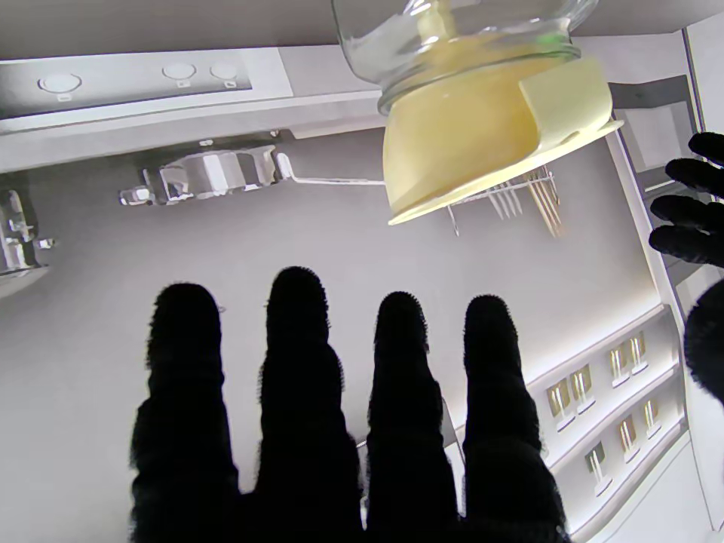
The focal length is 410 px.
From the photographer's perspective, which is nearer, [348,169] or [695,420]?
[348,169]

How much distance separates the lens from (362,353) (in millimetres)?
450

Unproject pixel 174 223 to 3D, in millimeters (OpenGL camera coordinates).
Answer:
(-178, 46, -397)

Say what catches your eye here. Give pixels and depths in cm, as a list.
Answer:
- funnel (488, 143): 14.8 cm
- jar (458, 37): 15.5 cm

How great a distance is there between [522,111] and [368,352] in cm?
34.8

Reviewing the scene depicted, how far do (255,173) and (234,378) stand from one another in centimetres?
20.7

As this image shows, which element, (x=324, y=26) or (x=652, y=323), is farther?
(x=652, y=323)

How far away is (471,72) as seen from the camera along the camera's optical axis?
0.507 ft

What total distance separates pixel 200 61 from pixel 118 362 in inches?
11.98

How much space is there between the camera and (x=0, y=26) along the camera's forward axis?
1.017 ft

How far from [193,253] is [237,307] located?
0.07 m

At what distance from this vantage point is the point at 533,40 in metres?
0.15

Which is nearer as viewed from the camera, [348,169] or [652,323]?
[348,169]

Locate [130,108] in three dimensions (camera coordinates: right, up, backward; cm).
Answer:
(-21.9, 15.4, -39.4)

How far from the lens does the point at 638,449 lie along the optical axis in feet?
2.22

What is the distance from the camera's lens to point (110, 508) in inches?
14.02

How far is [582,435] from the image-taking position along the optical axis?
1.996 feet

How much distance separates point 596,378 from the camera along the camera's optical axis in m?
0.62
